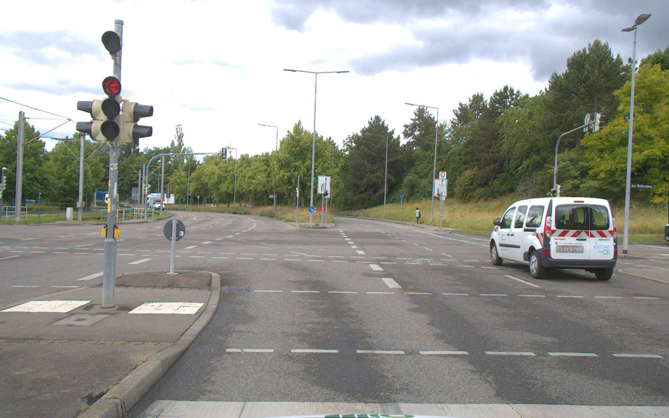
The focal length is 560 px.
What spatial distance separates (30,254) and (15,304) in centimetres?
913

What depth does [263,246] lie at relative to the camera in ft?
72.3

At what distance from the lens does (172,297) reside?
8885 mm

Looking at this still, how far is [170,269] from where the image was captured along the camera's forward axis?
12.9 meters

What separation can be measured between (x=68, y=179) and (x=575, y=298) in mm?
78570

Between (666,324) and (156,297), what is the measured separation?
7507 mm

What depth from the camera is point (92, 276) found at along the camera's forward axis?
37.9 feet

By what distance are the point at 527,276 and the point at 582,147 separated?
48.8 meters

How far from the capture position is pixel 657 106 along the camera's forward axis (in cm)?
4696

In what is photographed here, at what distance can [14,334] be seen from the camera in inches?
249

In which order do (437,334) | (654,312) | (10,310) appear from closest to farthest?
1. (437,334)
2. (10,310)
3. (654,312)

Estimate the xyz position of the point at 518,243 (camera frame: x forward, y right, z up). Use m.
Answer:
(14.02, 4.46, -0.90)

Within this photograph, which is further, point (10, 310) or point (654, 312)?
point (654, 312)

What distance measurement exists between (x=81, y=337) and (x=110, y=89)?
3166 millimetres

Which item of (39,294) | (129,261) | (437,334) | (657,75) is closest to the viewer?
(437,334)

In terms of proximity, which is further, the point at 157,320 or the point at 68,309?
the point at 68,309

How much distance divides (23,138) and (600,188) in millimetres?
64181

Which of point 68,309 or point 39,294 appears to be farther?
point 39,294

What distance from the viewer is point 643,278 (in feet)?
43.2

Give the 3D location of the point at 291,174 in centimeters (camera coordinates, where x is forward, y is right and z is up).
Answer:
(6077, -521, 317)

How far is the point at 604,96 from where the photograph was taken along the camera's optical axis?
5190 cm

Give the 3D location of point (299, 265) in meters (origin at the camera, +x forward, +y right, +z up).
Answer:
(14.60, -1.05, -1.47)

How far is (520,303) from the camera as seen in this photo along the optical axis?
368 inches
